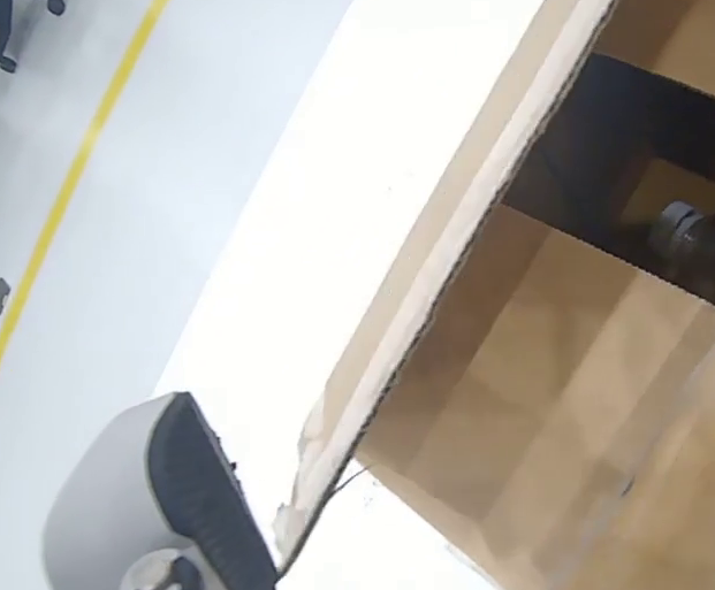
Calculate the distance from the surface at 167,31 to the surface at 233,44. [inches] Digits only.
14
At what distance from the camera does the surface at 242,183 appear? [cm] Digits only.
162
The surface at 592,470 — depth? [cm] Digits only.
17
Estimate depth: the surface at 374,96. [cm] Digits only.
52
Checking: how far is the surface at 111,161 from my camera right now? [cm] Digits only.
205
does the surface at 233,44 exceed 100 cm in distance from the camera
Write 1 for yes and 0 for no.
1
